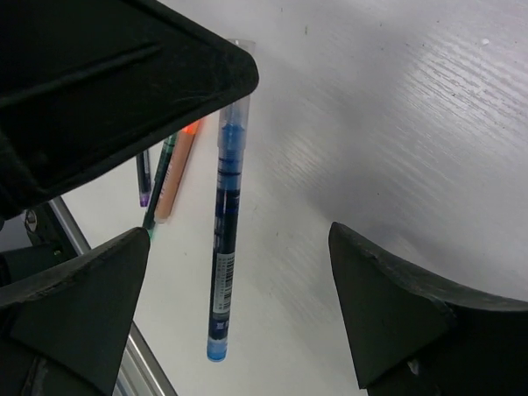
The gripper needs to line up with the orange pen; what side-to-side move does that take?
Left 43 millimetres.

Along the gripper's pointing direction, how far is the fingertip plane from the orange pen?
About 104 millimetres.

